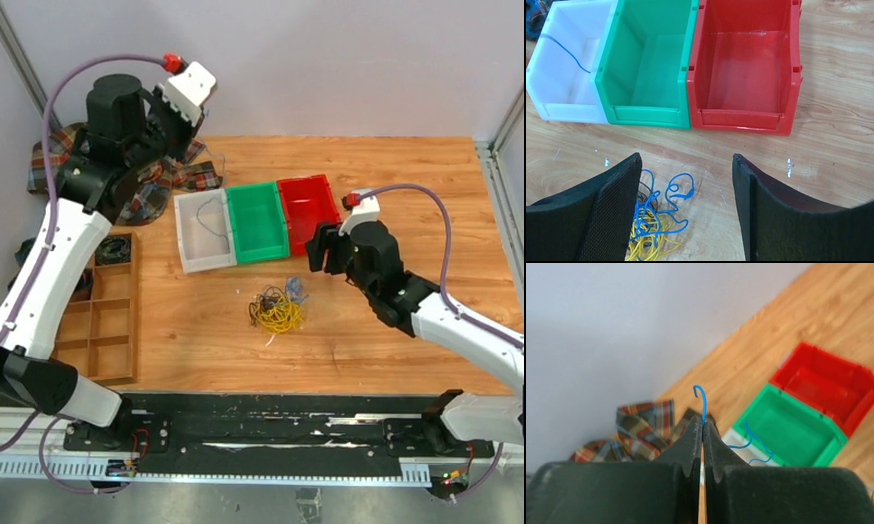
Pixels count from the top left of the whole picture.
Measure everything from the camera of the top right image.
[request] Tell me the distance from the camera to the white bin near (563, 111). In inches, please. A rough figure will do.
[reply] 13
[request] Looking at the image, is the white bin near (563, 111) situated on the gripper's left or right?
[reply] left
